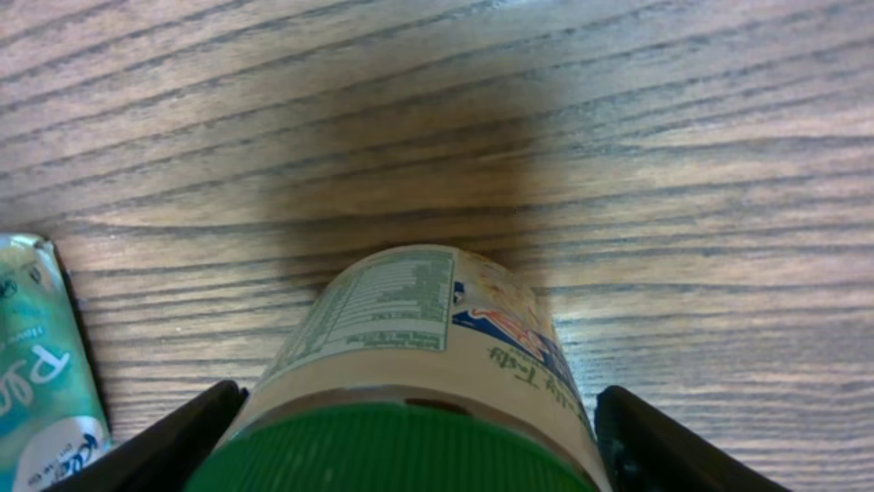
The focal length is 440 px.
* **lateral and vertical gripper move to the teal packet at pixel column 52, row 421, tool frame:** Left: 10 centimetres / down: 2 centimetres
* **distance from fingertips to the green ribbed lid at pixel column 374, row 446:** 5 centimetres
